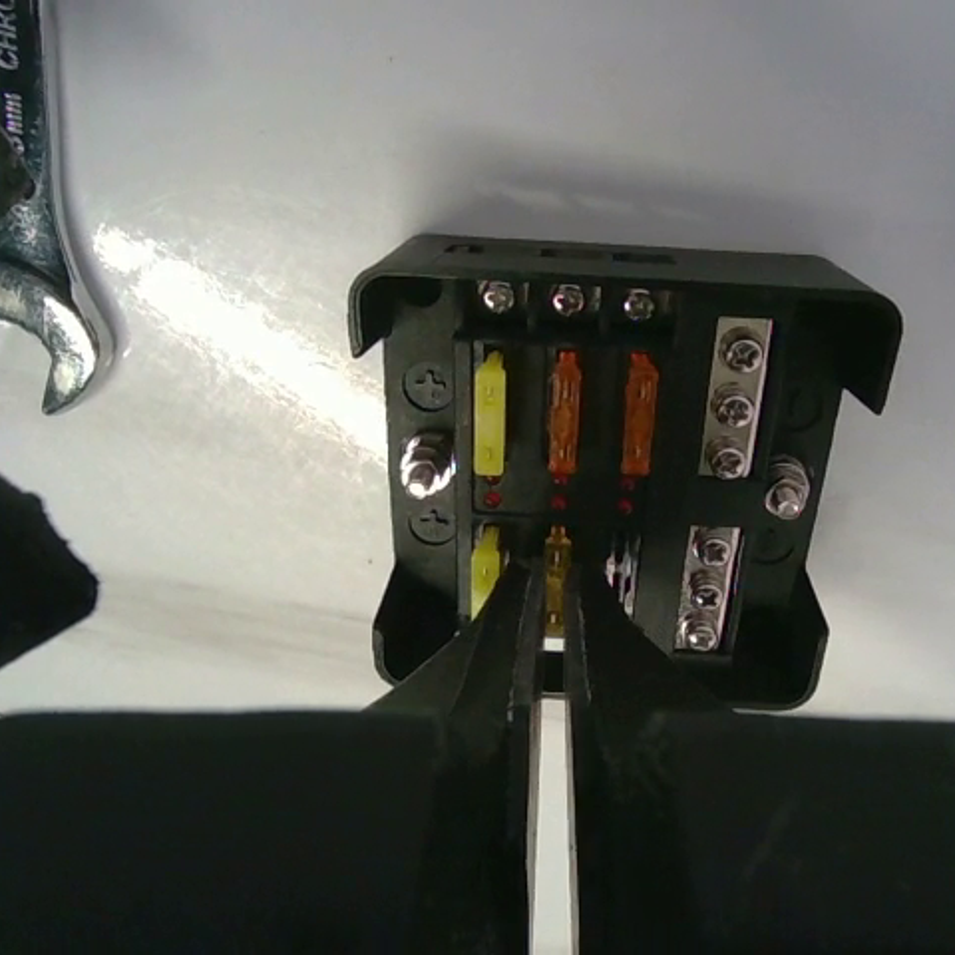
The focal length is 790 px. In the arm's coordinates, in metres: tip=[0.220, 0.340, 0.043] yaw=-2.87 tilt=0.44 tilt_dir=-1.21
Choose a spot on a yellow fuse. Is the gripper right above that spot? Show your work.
Yellow fuse: pixel (490, 379)
Where the gripper would land: (550, 505)
Gap right in the image ~ -0.008 m
Gap up in the image ~ 0.039 m
Image right, in the arm's axes = (cos(yaw), sin(yaw)) = (cos(-2.87), sin(-2.87)) = (-0.963, -0.268)
Image up, in the arm's axes = (-sin(yaw), cos(yaw)) = (0.268, -0.963)
Move = gap right * image right + gap up * image up = -0.008 * (-0.963, -0.268) + 0.039 * (0.268, -0.963) = (0.018, -0.035) m
Goal = tip + move = (0.220, 0.340) + (0.018, -0.035) = (0.238, 0.305) m
Length of the move = sqrt(0.018**2 + (-0.035)**2) = 0.039 m
Lined up (within 0.02 m)? 0.039 >= 0.02, so no
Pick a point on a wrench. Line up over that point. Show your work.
Wrench: pixel (20, 283)
Where the gripper would land: (550, 505)
Gap right in the image ~ -0.104 m
Gap up in the image ~ 0.051 m
Image right, in the arm's axes = (cos(yaw), sin(yaw)) = (cos(-2.87), sin(-2.87)) = (-0.963, -0.268)
Image up, in the arm's axes = (-sin(yaw), cos(yaw)) = (0.268, -0.963)
Move = gap right * image right + gap up * image up = -0.104 * (-0.963, -0.268) + 0.051 * (0.268, -0.963) = (0.114, -0.021) m
Goal = tip + move = (0.220, 0.340) + (0.114, -0.021) = (0.334, 0.319) m
Length of the move = sqrt(0.114**2 + (-0.021)**2) = 0.116 m
Lined up before the move (within 0.02 m)? 0.116 >= 0.02, so no
